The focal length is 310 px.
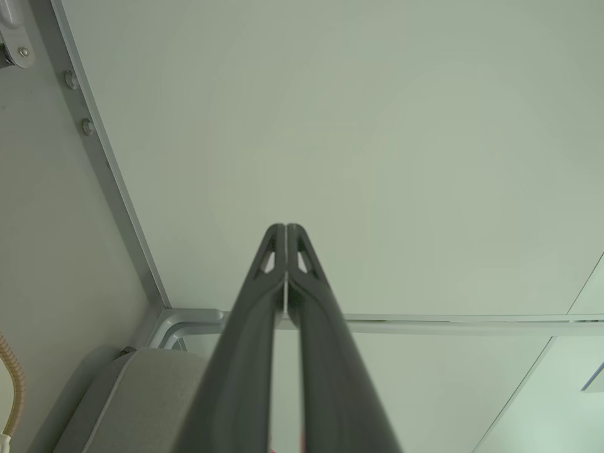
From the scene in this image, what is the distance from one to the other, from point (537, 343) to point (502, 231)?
0.436 m

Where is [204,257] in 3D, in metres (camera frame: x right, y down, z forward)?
(-0.253, 0.081, 0.781)

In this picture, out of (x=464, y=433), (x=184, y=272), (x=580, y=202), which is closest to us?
(x=580, y=202)

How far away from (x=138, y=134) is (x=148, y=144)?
0.090ft

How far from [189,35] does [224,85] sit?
9.8 centimetres

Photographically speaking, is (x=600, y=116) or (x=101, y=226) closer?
(x=600, y=116)

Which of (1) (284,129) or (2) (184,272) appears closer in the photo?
(1) (284,129)

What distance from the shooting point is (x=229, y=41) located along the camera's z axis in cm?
50.8

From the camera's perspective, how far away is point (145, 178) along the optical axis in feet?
2.164

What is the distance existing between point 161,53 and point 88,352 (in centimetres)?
65.4

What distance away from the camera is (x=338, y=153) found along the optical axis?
61.7 centimetres

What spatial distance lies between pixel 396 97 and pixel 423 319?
24.09 inches

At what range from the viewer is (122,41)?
1.663ft

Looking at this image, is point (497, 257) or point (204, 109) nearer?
point (204, 109)

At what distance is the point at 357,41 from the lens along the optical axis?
1.657ft

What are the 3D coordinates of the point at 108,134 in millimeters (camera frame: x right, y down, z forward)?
(-406, -194, 603)

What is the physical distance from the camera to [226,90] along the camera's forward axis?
0.554 meters

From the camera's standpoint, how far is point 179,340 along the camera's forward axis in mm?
947

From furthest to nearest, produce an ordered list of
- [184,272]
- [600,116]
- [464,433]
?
[464,433]
[184,272]
[600,116]

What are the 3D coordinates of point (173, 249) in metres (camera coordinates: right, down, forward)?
(-0.331, 0.059, 0.770)

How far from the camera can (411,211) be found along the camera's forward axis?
0.684 meters

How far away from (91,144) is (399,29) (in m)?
0.678

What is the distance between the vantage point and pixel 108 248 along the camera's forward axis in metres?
0.726
